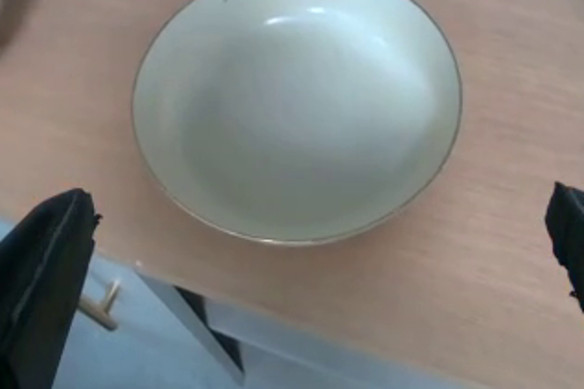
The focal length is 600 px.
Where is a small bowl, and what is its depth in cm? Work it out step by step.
Pixel: (297, 100)
Edge pixels: (133, 105), (459, 105)
Apparent span = 459 - 133 = 326 px
True span: about 14.8 cm
Distance from the camera = focal length * true span / apparent span = 600 * 14.8 / 326 = 27.2 cm
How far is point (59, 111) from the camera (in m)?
0.322
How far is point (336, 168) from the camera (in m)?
0.282
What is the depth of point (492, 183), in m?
0.270
